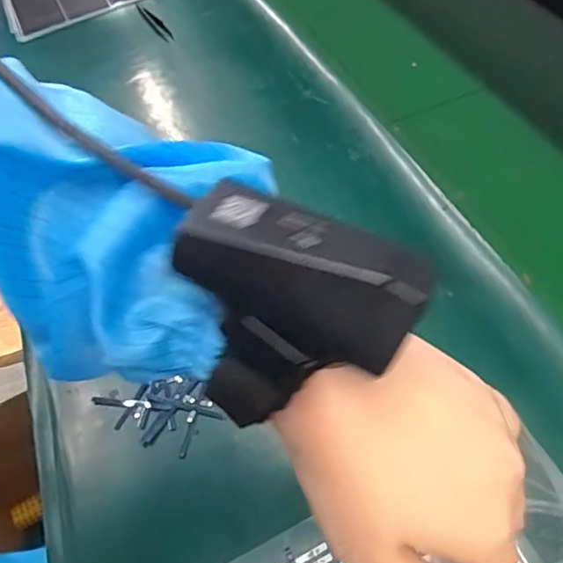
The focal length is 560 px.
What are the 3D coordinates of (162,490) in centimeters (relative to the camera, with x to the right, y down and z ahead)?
(-7.7, 13.9, 37.8)

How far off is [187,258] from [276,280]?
2.6cm

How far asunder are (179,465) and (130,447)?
0.037 metres

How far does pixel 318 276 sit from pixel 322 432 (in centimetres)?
6.6

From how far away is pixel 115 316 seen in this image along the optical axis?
0.184 m

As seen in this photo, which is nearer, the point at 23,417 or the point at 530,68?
the point at 530,68

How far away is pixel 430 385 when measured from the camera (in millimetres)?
198

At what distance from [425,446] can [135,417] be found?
0.257 metres

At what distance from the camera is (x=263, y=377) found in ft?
0.580

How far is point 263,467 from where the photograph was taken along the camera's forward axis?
36.5 cm

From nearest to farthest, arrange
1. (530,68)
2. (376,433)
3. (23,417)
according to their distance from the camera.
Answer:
1. (376,433)
2. (530,68)
3. (23,417)

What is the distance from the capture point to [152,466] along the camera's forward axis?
15.02 inches

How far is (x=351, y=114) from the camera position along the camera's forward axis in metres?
0.557

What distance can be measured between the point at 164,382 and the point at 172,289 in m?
0.235

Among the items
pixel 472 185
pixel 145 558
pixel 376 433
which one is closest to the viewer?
pixel 376 433

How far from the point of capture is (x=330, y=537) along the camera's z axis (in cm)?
19.3

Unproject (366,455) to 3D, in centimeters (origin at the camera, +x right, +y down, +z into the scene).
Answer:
(2.9, 5.9, 18.7)

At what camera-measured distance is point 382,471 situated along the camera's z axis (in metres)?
0.187

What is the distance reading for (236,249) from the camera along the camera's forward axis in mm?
150

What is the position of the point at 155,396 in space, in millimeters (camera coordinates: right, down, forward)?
(-86, 81, 399)

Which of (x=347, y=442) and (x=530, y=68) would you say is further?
(x=530, y=68)

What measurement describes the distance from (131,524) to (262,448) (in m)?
0.103
